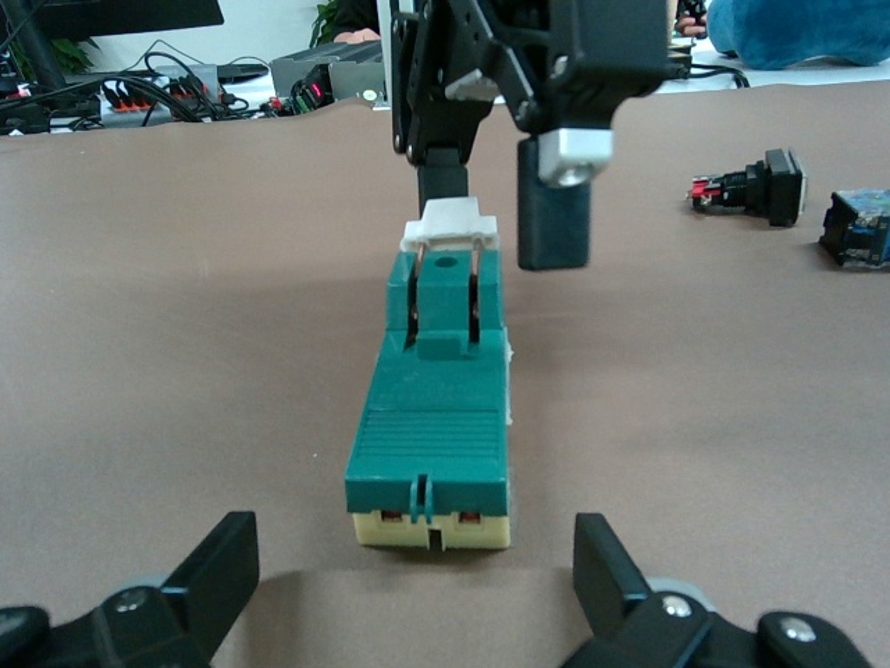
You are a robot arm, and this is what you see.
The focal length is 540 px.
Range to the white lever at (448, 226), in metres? 0.214 m
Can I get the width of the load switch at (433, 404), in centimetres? 4.3 cm
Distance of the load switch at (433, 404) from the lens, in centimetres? 16.0 cm
